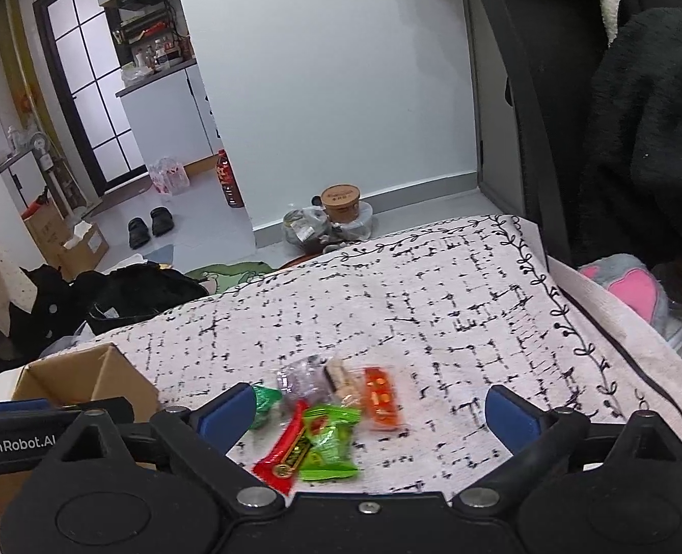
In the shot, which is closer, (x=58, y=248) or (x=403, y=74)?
(x=403, y=74)

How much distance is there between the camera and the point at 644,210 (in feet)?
0.804

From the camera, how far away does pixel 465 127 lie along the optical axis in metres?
1.303

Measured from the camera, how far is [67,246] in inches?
62.22

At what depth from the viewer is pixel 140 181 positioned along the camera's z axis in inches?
104.69

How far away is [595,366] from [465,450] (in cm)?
11.2

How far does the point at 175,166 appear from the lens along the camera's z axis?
7.067 ft

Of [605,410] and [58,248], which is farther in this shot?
[58,248]

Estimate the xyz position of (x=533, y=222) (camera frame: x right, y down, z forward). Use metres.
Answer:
(0.224, -0.067, 0.402)

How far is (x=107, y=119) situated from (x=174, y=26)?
0.899 meters

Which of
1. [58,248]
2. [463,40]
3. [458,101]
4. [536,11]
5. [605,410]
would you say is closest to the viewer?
[605,410]

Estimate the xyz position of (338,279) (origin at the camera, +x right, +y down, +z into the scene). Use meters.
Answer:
(-0.003, 0.002, 0.407)

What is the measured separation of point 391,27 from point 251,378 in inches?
47.14

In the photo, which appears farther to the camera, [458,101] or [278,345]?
[458,101]

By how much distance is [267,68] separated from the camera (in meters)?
1.105

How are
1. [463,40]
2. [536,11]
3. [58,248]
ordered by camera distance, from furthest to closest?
1. [58,248]
2. [463,40]
3. [536,11]

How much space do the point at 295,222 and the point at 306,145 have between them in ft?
0.973

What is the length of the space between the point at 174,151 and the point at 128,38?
1.048 m

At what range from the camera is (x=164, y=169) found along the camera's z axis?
212.9cm

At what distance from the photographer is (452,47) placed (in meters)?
1.112

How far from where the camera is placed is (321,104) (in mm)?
1206

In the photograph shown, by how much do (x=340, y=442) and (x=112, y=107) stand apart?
10.221 feet

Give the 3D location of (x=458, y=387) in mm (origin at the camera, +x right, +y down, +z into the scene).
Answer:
(86, 81, 263)
